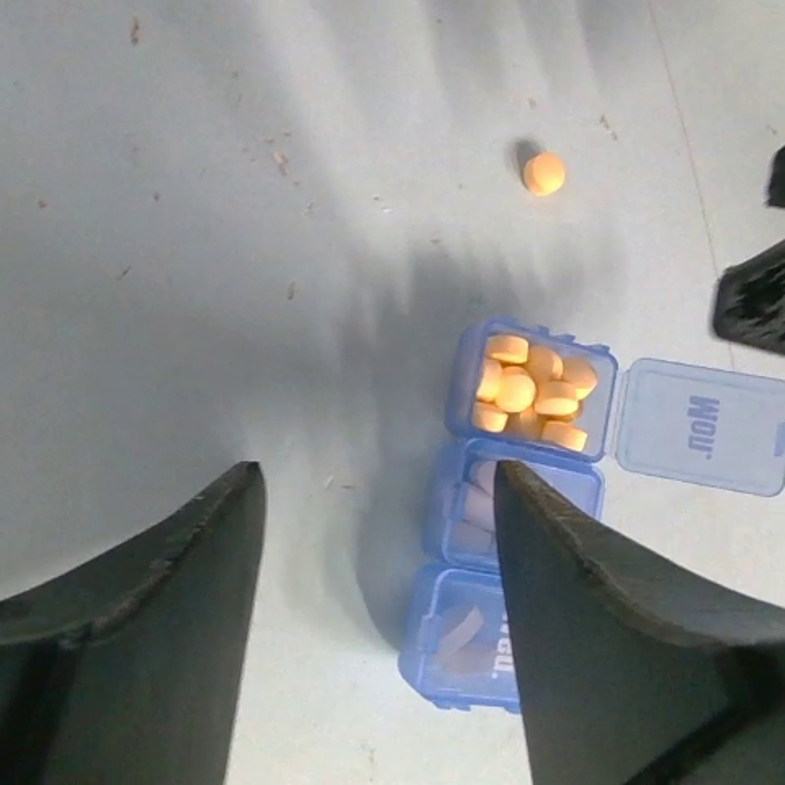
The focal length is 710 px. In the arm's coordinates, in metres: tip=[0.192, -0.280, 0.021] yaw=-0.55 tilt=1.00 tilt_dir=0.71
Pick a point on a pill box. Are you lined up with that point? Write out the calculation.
Pill box: pixel (453, 654)
Where the gripper would land if lowered straight down: (348, 479)
Offset right in the image ~ 0.019 m
Offset up in the image ~ -0.039 m
Image right, in the arm's axes = (cos(yaw), sin(yaw)) = (cos(-0.55), sin(-0.55)) = (0.853, -0.523)
Image up, in the arm's axes = (-sin(yaw), cos(yaw)) = (0.523, 0.853)
Move = offset right * image right + offset up * image up = 0.019 * (0.853, -0.523) + (-0.039) * (0.523, 0.853) = (-0.004, -0.043) m
Goal = tip + move = (0.192, -0.280) + (-0.004, -0.043) = (0.188, -0.323) m
Distance to move = sqrt((-0.004)**2 + (-0.043)**2) = 0.043 m
Lined up (within 0.02 m)? 0.043 >= 0.02, so no
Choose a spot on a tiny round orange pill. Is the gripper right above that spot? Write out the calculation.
Tiny round orange pill: pixel (545, 172)
Where the gripper would land if lowered straight down: (348, 479)
Offset right in the image ~ 0.053 m
Offset up in the image ~ 0.078 m
Image right, in the arm's axes = (cos(yaw), sin(yaw)) = (cos(-0.55), sin(-0.55)) = (0.853, -0.523)
Image up, in the arm's axes = (-sin(yaw), cos(yaw)) = (0.523, 0.853)
Move = offset right * image right + offset up * image up = 0.053 * (0.853, -0.523) + 0.078 * (0.523, 0.853) = (0.086, 0.039) m
Goal = tip + move = (0.192, -0.280) + (0.086, 0.039) = (0.278, -0.241) m
Distance to move = sqrt(0.086**2 + 0.039**2) = 0.094 m
Lined up (within 0.02 m)? 0.094 >= 0.02, so no
